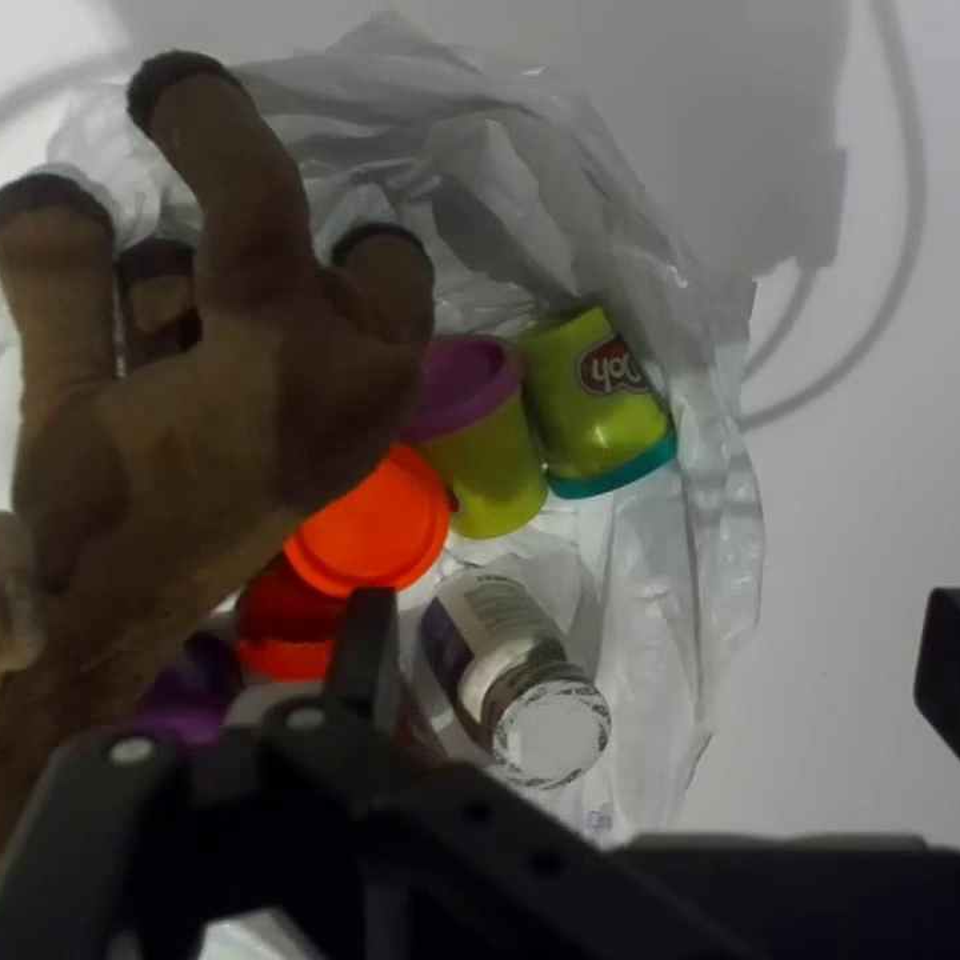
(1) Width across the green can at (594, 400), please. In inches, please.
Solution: 1.6 in.
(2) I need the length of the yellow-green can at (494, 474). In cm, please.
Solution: 6.8 cm.
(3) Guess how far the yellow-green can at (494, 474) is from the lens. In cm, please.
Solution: 31.2 cm.
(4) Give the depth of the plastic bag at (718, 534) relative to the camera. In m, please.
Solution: 0.321 m.
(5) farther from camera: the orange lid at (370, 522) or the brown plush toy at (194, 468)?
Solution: The orange lid.
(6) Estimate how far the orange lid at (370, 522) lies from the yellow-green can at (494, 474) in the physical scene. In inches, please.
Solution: 1.8 in.
